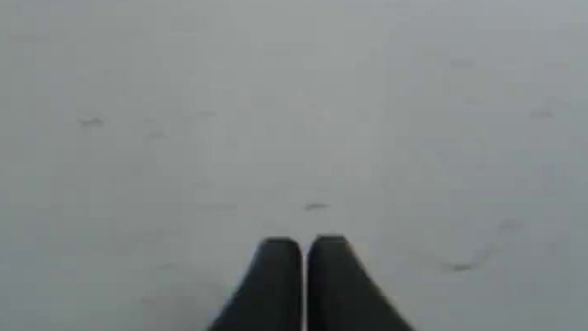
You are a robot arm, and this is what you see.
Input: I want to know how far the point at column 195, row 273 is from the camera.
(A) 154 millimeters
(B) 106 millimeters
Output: (A)
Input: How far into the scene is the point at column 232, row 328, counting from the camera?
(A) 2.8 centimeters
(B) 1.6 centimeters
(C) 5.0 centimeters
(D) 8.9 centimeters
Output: (D)
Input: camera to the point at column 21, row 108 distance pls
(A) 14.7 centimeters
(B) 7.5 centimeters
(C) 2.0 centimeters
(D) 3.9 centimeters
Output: (A)
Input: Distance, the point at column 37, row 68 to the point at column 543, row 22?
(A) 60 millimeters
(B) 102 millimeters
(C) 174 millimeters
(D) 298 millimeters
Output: (B)
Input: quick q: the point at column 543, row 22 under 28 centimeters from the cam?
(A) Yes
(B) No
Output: (A)
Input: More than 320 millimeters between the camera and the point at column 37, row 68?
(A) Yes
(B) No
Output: (B)
